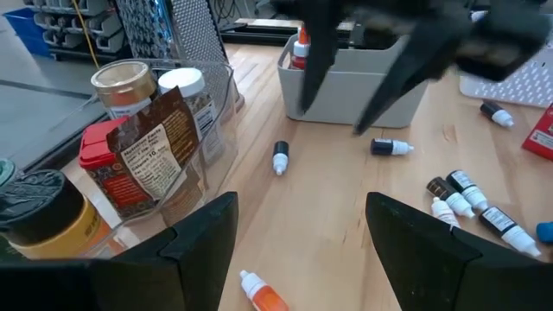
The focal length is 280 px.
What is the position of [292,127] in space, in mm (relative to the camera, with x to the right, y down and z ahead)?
(19, -43, 396)

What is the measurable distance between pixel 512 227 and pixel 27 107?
2.98m

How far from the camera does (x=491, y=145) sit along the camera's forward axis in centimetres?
34.3

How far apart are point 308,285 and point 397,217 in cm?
17.3

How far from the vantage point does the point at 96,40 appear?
2510 millimetres

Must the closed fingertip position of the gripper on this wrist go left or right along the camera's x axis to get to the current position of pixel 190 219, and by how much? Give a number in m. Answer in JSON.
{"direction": "left", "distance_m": 0.036}

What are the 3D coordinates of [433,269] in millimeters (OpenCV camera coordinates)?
(38, 27, 68)

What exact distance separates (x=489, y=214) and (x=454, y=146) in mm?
119

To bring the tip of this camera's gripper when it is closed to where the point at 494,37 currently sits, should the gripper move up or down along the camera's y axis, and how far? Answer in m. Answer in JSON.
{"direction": "up", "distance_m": 0.083}

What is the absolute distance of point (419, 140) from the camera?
358 millimetres

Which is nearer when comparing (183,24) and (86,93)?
(183,24)

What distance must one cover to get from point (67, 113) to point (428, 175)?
2.53 meters

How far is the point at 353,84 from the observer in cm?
32.6

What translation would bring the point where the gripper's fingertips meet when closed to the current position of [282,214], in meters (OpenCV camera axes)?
(-0.006, 0.039, 0.177)

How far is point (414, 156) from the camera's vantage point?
337 millimetres

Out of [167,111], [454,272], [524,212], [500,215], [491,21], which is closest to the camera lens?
[454,272]

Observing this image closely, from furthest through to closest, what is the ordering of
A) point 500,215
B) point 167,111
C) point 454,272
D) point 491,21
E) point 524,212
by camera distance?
1. point 524,212
2. point 500,215
3. point 167,111
4. point 491,21
5. point 454,272

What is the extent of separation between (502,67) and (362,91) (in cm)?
17.2

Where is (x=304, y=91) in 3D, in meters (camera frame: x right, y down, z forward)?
(0.019, -0.049, 0.204)

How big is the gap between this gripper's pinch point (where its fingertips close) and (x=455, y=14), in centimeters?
13.8

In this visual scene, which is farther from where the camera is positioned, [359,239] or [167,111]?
[359,239]

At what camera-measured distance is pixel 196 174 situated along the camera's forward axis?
26.2 centimetres

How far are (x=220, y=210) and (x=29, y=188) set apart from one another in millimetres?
159

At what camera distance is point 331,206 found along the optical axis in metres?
0.29

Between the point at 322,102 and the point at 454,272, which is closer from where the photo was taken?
the point at 454,272

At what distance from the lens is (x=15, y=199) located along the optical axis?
0.16 metres

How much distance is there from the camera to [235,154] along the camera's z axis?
34.5cm
